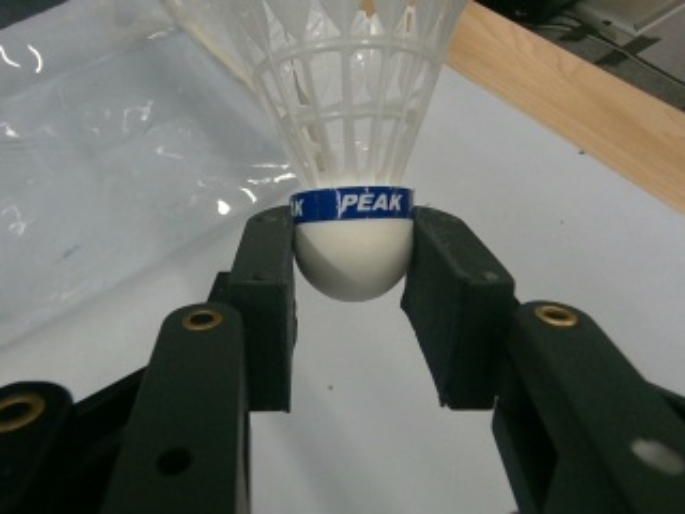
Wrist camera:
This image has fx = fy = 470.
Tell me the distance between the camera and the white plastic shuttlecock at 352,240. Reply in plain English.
About 0.097 meters from the camera.
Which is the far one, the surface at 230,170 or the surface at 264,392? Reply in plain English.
The surface at 230,170, I'd say.
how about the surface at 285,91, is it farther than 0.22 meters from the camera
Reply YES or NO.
NO
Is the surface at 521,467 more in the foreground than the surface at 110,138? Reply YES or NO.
YES
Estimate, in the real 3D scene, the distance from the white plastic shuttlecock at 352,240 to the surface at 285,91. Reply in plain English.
roughly 0.033 meters
